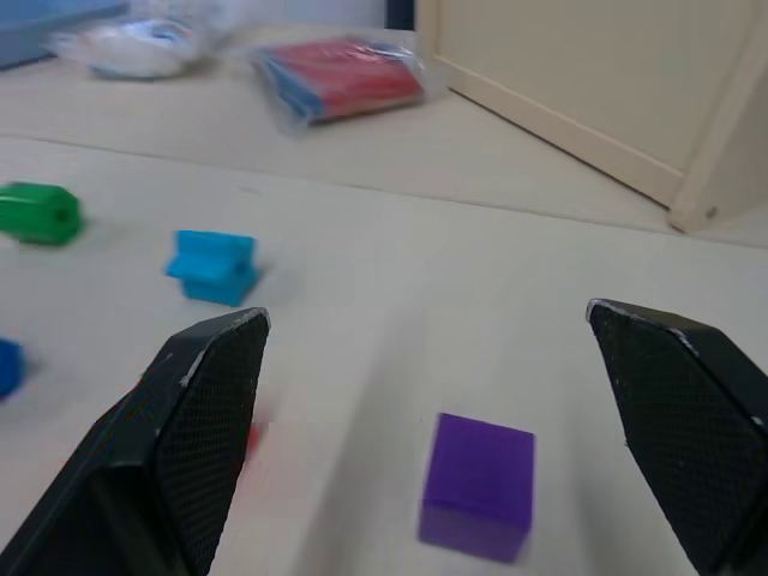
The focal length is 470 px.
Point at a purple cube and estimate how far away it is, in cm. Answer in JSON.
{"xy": [478, 491], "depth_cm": 11.9}
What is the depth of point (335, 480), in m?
0.147
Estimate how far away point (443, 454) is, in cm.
12.6
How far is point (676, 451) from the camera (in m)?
0.072
